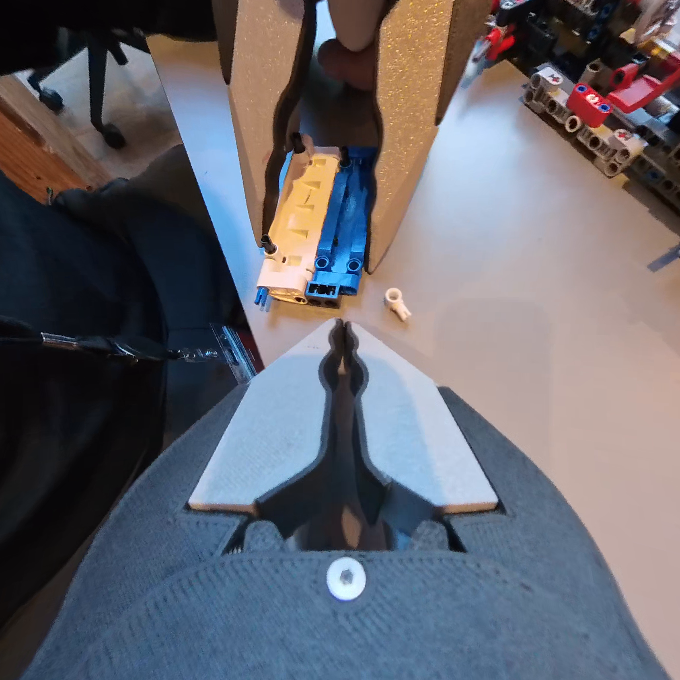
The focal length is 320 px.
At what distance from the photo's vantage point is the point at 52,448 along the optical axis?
17.4 cm

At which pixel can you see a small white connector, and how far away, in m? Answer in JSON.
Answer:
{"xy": [397, 302], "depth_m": 0.155}

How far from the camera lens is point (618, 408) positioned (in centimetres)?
13.5

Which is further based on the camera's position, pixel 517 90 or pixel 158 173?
pixel 158 173

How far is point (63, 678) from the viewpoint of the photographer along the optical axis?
0.041 m

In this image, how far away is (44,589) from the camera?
18.9cm

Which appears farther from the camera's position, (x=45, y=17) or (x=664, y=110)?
(x=45, y=17)

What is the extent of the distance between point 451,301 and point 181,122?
0.688 feet

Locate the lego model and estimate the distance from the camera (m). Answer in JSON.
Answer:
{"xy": [627, 95], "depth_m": 0.163}

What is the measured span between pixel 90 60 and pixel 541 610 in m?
1.684

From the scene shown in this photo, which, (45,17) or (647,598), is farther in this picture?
(45,17)

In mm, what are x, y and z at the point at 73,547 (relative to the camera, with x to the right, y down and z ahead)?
(-162, 127, 193)

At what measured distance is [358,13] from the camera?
144mm

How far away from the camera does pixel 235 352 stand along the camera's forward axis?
26.2cm

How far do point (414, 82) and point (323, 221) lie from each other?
0.220ft

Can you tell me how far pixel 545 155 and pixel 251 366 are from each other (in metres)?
0.227

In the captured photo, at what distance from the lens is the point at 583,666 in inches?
1.53

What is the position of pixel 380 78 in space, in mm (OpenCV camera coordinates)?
(16, -99, 129)

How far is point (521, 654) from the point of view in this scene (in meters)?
0.040
